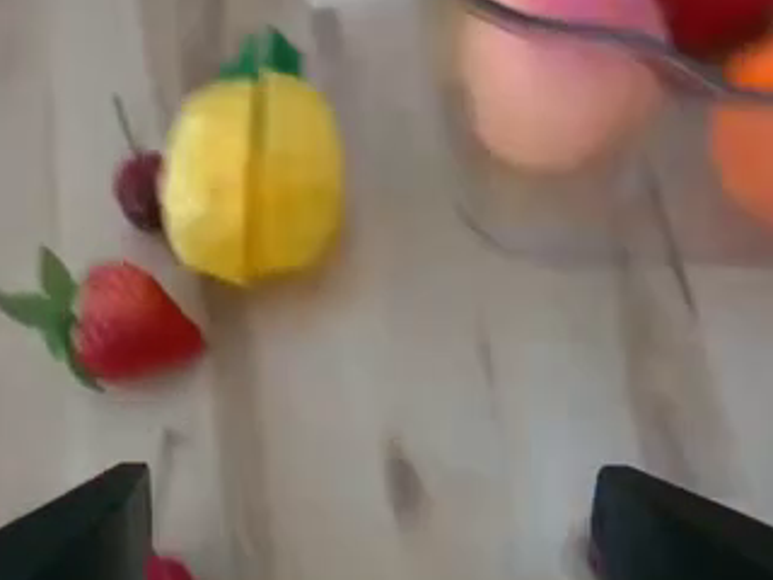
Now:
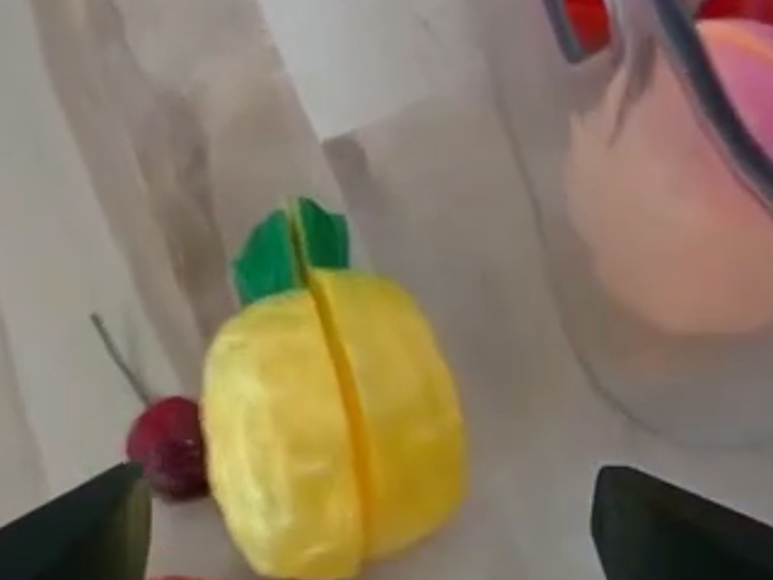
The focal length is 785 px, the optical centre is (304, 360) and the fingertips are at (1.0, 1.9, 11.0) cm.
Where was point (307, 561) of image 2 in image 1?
[209, 249]
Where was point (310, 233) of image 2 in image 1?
[269, 48]
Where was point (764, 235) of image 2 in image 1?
[565, 83]
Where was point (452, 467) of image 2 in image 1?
[326, 208]
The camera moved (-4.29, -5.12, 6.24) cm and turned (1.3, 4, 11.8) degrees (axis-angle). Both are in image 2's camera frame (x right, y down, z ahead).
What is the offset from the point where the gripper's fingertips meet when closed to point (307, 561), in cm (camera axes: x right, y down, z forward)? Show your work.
In image 1: (209, 249)
Lens distortion: small
With the camera's turn undone = (209, 249) rotated by (-1.3, -4, -11.8) degrees = (134, 293)
Parallax in y = 293 - 561 = -268 px
Pixels from centre = 293 - 360 = -67 px
Depth = (focal length * move down - pixels from centre * move ahead) / parallax = (785 * (-5.12) - (-67) * 6.24) / (-268) = (-4019.2 - (-418.08)) / (-268) = -3601.12 / (-268) = 13.4 cm
Right of the camera = (x - centre x) * depth / focal length = (307 - 304) * 13.4 / 785 = 0.1 cm
Down from the camera = (y - centre y) * depth / focal length = (561 - 360) * 13.4 / 785 = 3.4 cm
Offset = (right, down, depth) - fingertips = (0.1, 3.4, 13.4) - (1.0, 1.9, 11.0) = (-0.9, 1.5, 2.4) cm
If I closed now, would that point be between the fingertips? no
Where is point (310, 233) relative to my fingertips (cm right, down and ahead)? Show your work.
In image 1: (269, 48)
Lens distortion: small
With the camera's turn undone = (269, 48) rotated by (-1.3, -4, -11.8) degrees = (153, 85)
Parallax in x = 153 - 310 = -157 px
Pixels from centre = 153 - 304 = -151 px
Depth = (focal length * move right - pixels from centre * move ahead) / parallax = (785 * (-4.29) - (-151) * 6.24) / (-157) = (-3367.65 - (-942.24)) / (-157) = -2425.41 / (-157) = 15.4 cm
Right of the camera = (x - centre x) * depth / focal length = (310 - 304) * 15.4 / 785 = 0.1 cm
Down from the camera = (y - centre y) * depth / focal length = (233 - 360) * 15.4 / 785 = -2.5 cm
Offset = (right, down, depth) - fingertips = (0.1, -2.5, 15.4) - (1.0, 1.9, 11.0) = (-0.9, -4.4, 4.4) cm
If I closed now, would that point be between the fingertips? no
